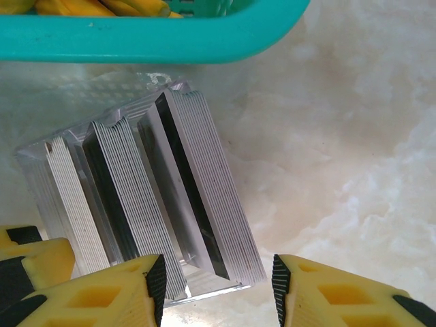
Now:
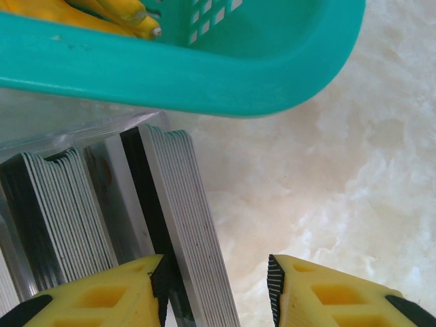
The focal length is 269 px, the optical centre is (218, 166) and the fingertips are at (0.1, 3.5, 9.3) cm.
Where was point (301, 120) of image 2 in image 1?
[335, 86]
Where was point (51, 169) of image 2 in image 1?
[110, 133]
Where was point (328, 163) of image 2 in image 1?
[371, 127]
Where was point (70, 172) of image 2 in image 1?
[122, 134]
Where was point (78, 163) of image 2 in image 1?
[127, 127]
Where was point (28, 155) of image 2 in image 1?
[95, 124]
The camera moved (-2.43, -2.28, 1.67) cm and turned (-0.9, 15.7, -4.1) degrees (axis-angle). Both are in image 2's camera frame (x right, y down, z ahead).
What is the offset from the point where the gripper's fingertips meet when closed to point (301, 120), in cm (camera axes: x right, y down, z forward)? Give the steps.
Same point in image 1: (335, 86)
Lens distortion: small
With the camera's turn undone = (335, 86) rotated by (0.9, -15.7, 4.1) degrees = (260, 93)
Parallax in x = 260 - 301 = -41 px
Pixels from centre = 260 - 218 = 42 px
Depth = (focal length · move right - pixels from centre · move ahead) / parallax = (269 · (-2.43) - 42 · 1.67) / (-41) = (-653.67 - 70.14) / (-41) = -723.81 / (-41) = 17.7 cm
Right of the camera = (x - centre x) · depth / focal length = (301 - 218) · 17.7 / 269 = 5.5 cm
Down from the camera = (y - centre y) · depth / focal length = (120 - 166) · 17.7 / 269 = -3.0 cm
Offset = (right, down, depth) - fingertips = (5.5, -3.0, 17.7) - (0.1, 3.5, 9.3) = (5.4, -6.5, 8.4) cm
Would closing now pinch that exact spot? no
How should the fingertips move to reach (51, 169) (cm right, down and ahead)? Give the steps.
Same point in image 1: (110, 133)
Lens distortion: small
With the camera's turn undone = (110, 133) rotated by (0.9, -15.7, 4.1) degrees = (14, 111)
Parallax in y = 111 - 169 = -58 px
Pixels from centre = 111 - 166 = -55 px
Depth = (focal length · move down - pixels from centre · move ahead) / parallax = (269 · (-2.28) - (-55) · 1.67) / (-58) = (-613.32 - (-91.85)) / (-58) = -521.47 / (-58) = 9.0 cm
Right of the camera = (x - centre x) · depth / focal length = (51 - 218) · 9.0 / 269 = -5.6 cm
Down from the camera = (y - centre y) · depth / focal length = (169 - 166) · 9.0 / 269 = 0.1 cm
Offset = (right, down, depth) - fingertips = (-5.6, 0.1, 9.0) - (0.1, 3.5, 9.3) = (-5.7, -3.4, -0.3) cm
Would closing now pinch that exact spot? no
